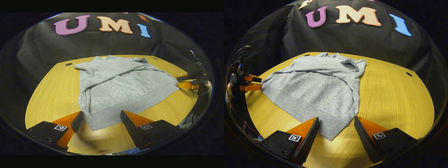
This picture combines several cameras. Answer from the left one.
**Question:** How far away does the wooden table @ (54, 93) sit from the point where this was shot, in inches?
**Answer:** 7.9

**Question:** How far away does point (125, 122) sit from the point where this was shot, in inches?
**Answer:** 4.6

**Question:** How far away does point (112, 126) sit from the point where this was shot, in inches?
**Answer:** 5.1

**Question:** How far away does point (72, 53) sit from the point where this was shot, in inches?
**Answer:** 20.6

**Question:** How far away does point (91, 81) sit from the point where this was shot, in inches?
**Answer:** 9.8

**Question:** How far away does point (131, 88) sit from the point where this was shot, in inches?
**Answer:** 8.9

